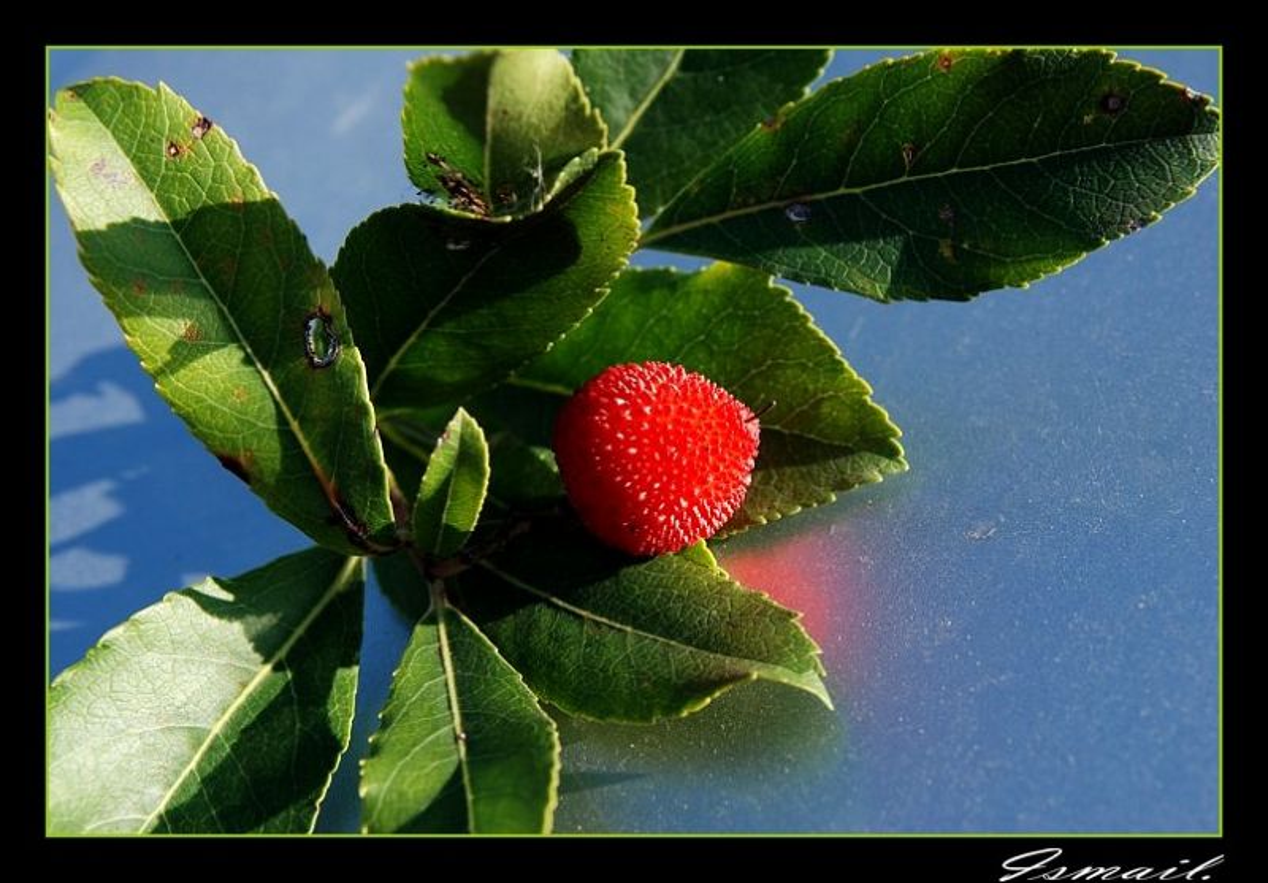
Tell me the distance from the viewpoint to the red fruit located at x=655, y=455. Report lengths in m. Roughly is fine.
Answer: approx. 0.20 m
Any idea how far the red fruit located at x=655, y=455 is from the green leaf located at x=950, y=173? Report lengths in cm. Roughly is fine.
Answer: approx. 4 cm
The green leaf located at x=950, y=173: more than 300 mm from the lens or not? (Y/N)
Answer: N
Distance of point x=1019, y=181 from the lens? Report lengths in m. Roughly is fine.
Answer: approx. 0.21 m
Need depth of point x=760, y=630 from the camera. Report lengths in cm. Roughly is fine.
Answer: approx. 20 cm
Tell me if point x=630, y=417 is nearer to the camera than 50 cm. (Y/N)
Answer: Y
